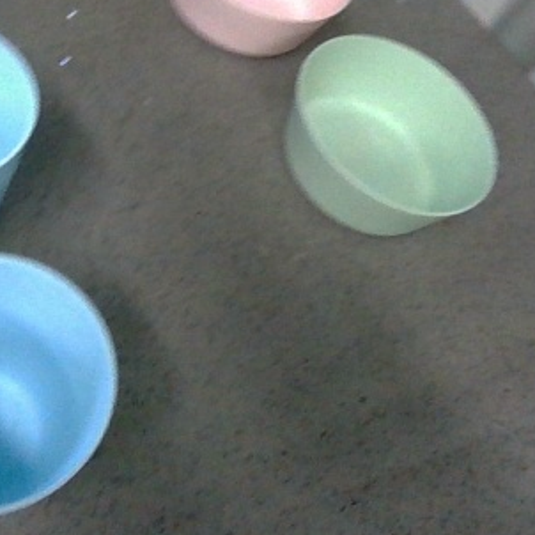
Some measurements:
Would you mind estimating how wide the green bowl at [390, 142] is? 119 mm.
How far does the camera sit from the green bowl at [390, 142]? 429 mm.
